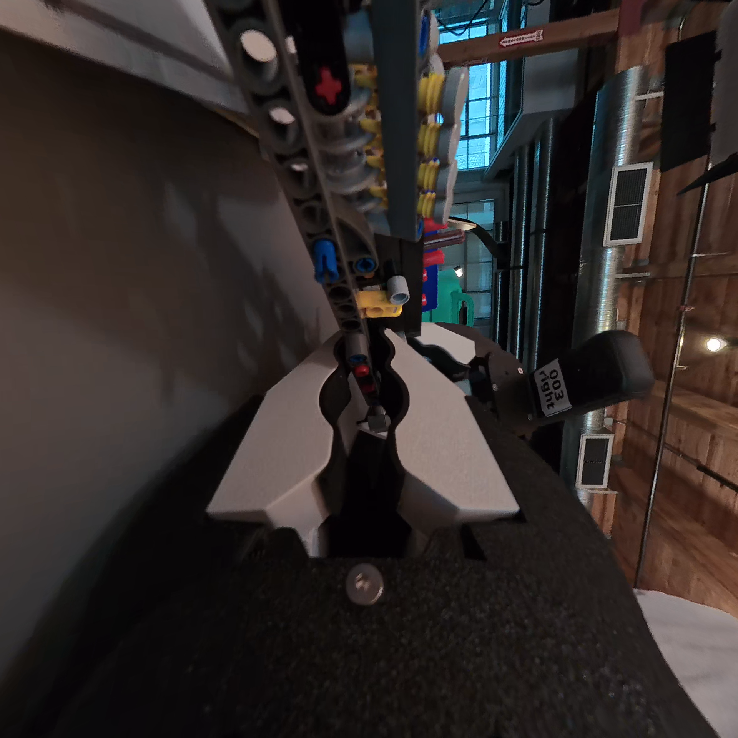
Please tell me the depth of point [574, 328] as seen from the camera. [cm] About 356.4 centimeters.
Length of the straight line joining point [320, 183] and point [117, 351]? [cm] About 6.1 centimeters.
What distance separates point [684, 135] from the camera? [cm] About 63.4 centimeters.
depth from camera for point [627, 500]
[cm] About 376.3 centimeters.
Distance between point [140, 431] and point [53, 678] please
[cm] About 4.7 centimeters.
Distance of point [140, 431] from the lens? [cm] About 7.8 centimeters.
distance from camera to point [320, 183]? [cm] About 6.7 centimeters.
